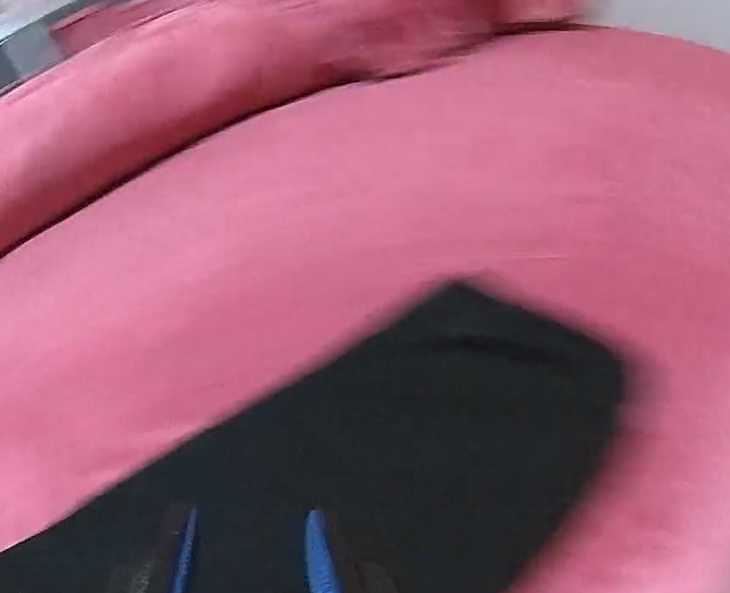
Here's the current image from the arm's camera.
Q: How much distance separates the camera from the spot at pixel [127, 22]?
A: Approx. 1.493 metres.
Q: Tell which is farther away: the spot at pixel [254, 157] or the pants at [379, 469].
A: The spot at pixel [254, 157].
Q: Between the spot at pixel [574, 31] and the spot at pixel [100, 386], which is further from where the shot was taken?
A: The spot at pixel [574, 31].
